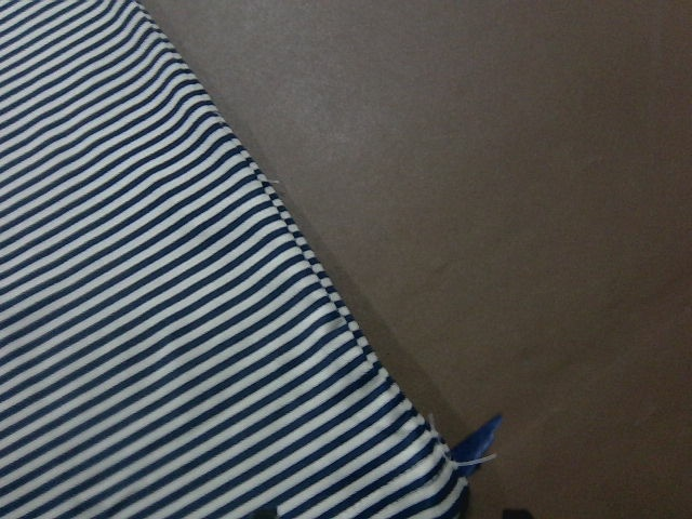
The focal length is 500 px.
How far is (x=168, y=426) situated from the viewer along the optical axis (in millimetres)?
183

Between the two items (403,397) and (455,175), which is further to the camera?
(455,175)

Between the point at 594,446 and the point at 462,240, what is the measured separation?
0.09m

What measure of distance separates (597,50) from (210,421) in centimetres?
21.2

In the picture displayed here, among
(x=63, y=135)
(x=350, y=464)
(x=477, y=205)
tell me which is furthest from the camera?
(x=63, y=135)

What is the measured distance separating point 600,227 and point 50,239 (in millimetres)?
218

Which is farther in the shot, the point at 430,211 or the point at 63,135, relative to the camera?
the point at 63,135

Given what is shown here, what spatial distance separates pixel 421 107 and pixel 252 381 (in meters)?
0.13

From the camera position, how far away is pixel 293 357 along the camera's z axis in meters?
0.18

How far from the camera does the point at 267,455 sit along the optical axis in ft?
0.58

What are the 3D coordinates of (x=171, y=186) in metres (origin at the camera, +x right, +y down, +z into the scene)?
(-0.072, -0.029, 0.205)

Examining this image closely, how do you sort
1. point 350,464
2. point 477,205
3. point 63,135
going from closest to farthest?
point 350,464 → point 477,205 → point 63,135

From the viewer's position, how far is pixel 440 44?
21.2cm

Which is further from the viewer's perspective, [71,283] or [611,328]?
[71,283]

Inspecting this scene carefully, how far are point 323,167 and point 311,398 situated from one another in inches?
3.58

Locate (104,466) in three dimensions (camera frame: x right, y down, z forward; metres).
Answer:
(-0.089, 0.076, 0.182)

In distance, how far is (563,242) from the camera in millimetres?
189

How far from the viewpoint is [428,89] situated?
0.682 feet

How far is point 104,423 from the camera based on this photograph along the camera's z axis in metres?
0.19

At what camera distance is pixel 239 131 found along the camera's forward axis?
211 mm

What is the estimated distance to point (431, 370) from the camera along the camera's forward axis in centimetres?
18.2

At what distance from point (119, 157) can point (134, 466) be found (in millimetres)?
123

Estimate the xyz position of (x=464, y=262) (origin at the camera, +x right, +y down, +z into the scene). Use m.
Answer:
(0.044, 0.002, 0.190)
